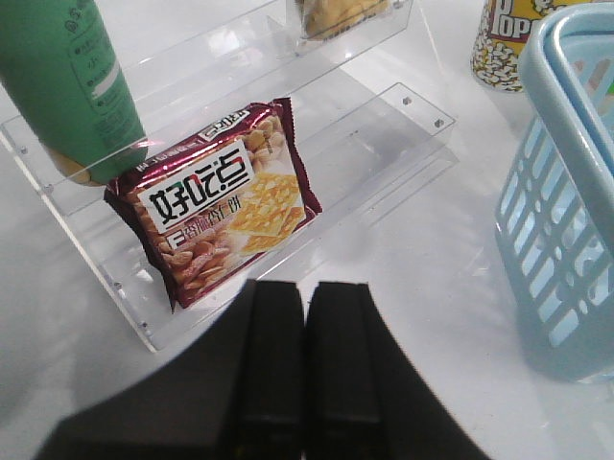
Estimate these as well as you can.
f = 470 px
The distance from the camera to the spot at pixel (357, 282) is 0.403 m.
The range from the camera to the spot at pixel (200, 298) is 0.370 m.
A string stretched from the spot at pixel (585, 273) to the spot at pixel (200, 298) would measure 0.267 m.
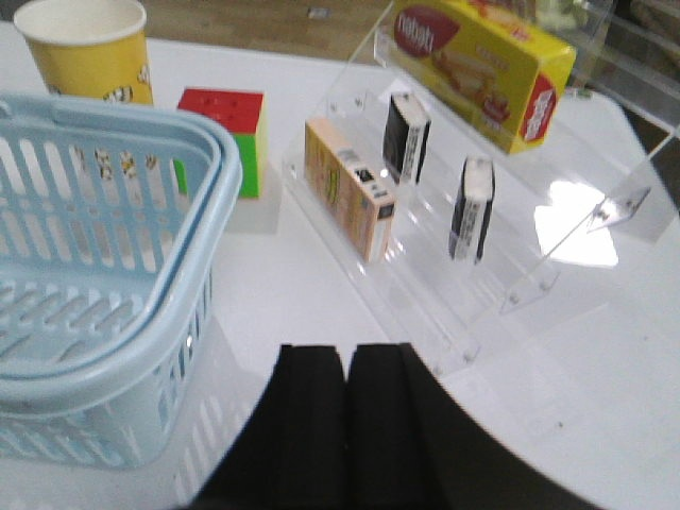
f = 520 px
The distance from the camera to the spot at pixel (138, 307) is 0.470 m.
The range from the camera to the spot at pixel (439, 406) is 0.088 m.
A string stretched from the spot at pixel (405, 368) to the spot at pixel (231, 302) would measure 0.408 m.
